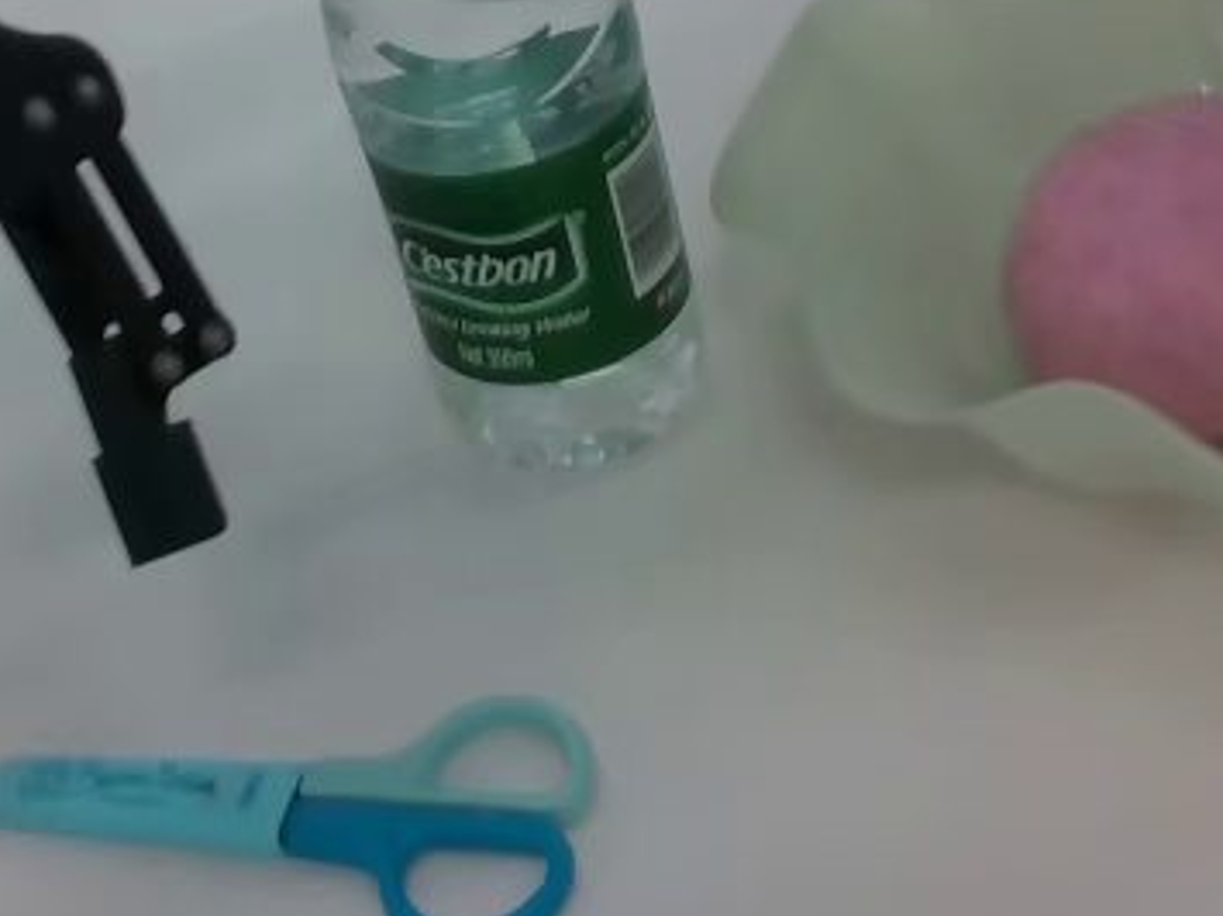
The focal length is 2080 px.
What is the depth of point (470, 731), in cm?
39.5
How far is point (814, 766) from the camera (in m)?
0.368
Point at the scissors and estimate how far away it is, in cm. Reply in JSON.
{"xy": [373, 814], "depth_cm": 37.9}
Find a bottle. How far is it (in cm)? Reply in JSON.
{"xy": [480, 22], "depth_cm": 38.5}
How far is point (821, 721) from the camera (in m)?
0.376
